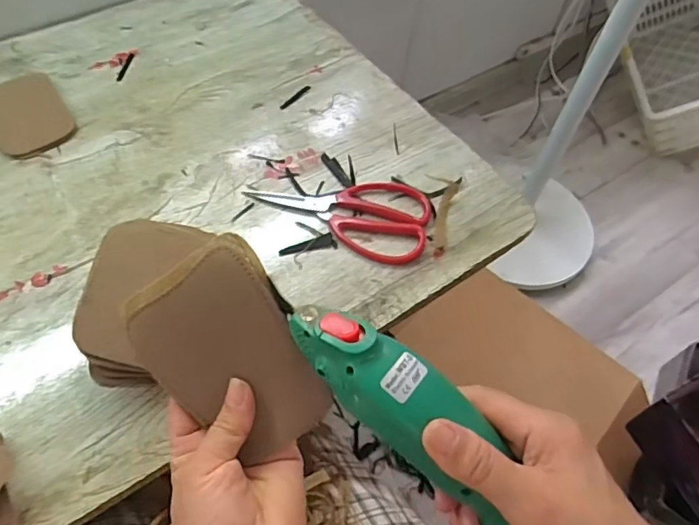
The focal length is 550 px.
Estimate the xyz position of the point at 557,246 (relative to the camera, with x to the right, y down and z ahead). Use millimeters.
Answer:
(464, -36, 1242)

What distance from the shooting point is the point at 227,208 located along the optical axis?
56.6cm

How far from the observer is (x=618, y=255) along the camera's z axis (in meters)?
1.280

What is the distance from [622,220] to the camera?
1351 mm

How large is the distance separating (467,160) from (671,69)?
4.447ft

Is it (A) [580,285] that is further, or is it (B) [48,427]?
(A) [580,285]

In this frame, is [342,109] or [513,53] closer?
[342,109]

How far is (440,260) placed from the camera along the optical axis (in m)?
0.546

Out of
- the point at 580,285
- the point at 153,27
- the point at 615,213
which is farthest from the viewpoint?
the point at 615,213

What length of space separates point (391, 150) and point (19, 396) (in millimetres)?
447

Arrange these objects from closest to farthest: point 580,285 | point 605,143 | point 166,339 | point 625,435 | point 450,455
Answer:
point 450,455
point 166,339
point 625,435
point 580,285
point 605,143

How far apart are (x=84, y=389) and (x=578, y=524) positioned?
1.227 feet

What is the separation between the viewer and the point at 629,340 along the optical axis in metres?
1.159

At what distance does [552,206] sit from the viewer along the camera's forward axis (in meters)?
1.293

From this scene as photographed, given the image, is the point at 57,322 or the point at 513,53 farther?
the point at 513,53

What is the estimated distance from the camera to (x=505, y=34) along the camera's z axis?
1511 millimetres

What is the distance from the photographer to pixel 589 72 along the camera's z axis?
94.4 centimetres

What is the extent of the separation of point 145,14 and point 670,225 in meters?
1.248

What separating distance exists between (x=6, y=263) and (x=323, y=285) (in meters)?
0.303

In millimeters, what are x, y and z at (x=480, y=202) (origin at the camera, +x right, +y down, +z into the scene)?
(141, -65, 597)

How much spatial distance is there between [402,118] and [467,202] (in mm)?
146

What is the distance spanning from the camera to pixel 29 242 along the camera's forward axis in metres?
0.523

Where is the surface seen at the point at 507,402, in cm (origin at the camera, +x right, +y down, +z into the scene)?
(8.2, 7.3, 29.0)
